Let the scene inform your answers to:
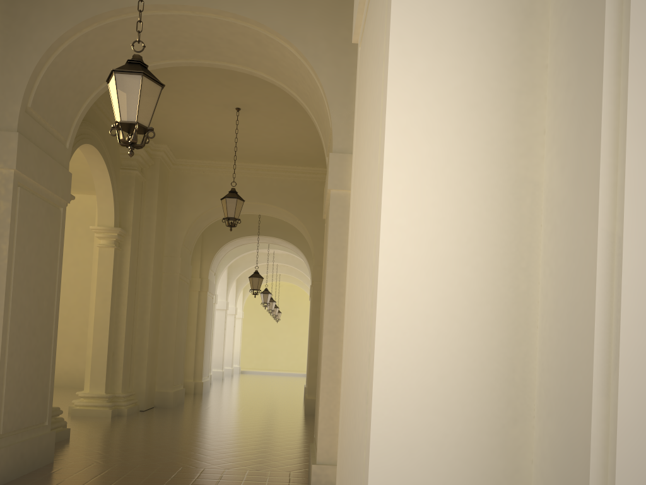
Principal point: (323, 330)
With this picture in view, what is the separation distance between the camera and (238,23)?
6.62 meters

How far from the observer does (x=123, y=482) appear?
6684mm

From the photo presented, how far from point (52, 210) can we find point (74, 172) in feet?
35.0

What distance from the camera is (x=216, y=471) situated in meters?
7.51

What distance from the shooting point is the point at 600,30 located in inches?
61.4

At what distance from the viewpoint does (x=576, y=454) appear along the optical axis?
1.56 meters

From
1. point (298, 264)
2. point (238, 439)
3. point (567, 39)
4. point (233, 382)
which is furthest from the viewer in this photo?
point (298, 264)

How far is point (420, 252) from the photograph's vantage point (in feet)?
6.10

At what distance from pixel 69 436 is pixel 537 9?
9558 millimetres

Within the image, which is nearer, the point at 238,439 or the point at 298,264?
the point at 238,439

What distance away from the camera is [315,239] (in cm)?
1494

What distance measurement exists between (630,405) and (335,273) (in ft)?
16.5

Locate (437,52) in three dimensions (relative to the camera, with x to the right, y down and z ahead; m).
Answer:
(0.39, -0.95, 1.88)

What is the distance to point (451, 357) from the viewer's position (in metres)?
1.85

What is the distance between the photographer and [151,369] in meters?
14.1

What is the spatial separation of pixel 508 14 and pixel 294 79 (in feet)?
19.4

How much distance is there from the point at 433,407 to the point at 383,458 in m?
0.24

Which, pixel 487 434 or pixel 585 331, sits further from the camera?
pixel 487 434

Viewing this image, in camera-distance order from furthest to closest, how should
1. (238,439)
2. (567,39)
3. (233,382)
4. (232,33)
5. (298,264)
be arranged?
(298,264)
(233,382)
(238,439)
(232,33)
(567,39)

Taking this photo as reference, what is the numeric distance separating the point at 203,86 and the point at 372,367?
1013 centimetres

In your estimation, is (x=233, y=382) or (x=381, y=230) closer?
(x=381, y=230)

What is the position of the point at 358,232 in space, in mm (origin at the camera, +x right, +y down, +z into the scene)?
(170, -467, 2636)

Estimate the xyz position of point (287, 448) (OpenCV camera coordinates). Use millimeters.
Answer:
(-607, 2031, 9573)
